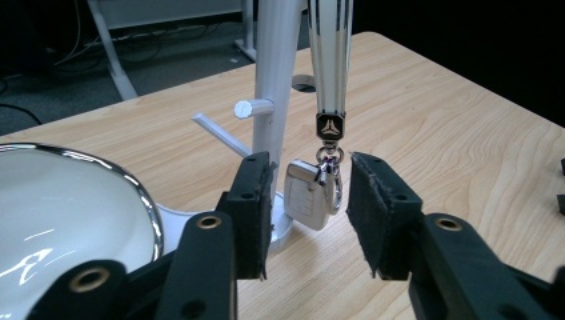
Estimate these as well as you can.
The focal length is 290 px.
Compute the depth of the small silvery-white key fob @ (x=308, y=198) in camera coordinates. [mm] Just the number. Answer: 213
Estimate the true distance between the white peg stand @ (x=275, y=79) and the black-and-white striped lanyard @ (x=332, y=56). [mm] Just the number. Answer: 30
Find the distance between pixel (x=248, y=24) and the camera. [mm] Just the number. Answer: 1667
Identify the one closer to the camera: pixel (x=229, y=236) or the black-and-white striped lanyard @ (x=332, y=56). Answer: pixel (x=229, y=236)
